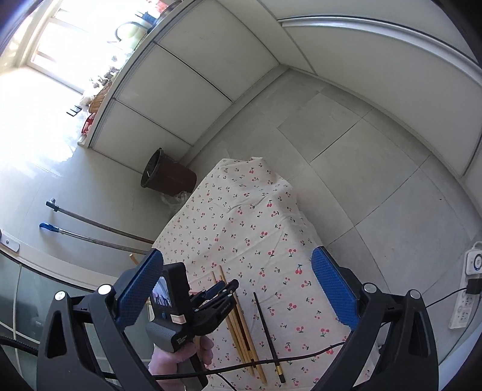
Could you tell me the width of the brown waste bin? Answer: 21.7 cm
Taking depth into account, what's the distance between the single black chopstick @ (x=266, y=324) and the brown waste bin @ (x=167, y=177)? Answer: 93.8 cm
